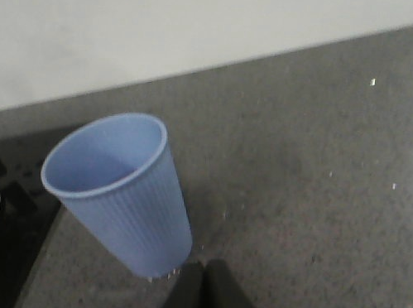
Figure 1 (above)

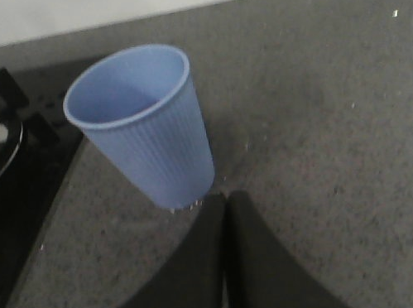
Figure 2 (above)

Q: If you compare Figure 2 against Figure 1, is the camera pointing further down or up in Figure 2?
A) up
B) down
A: B
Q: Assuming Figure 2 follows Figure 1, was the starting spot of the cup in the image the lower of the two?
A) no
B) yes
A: B
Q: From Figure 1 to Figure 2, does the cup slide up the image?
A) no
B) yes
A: B
